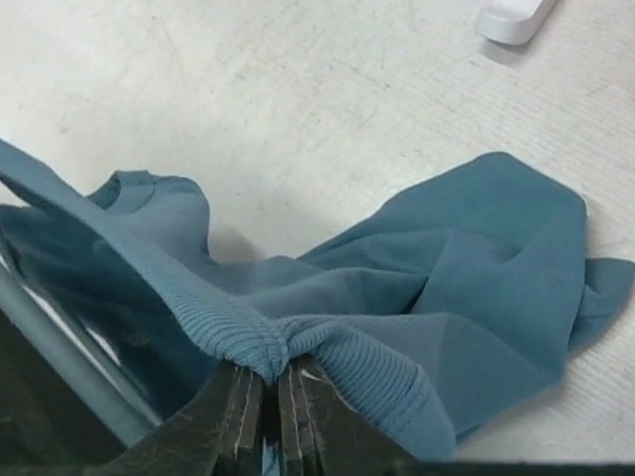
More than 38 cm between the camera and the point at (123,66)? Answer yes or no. Yes.
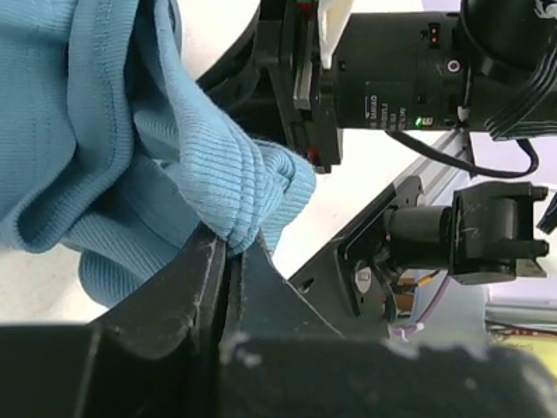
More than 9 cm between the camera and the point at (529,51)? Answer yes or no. Yes.
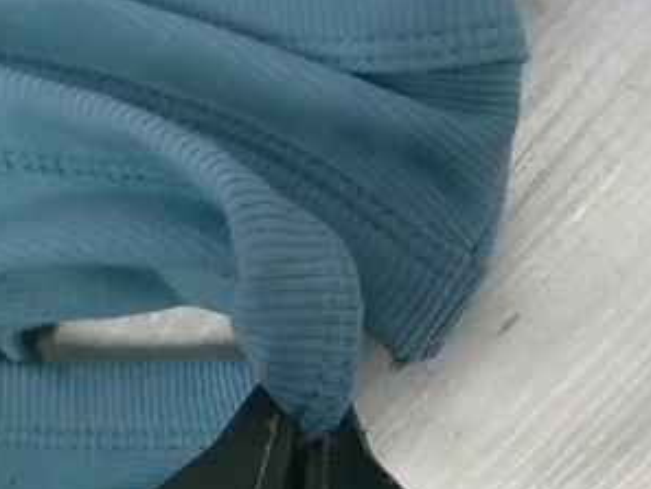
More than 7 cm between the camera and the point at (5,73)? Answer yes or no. Yes.
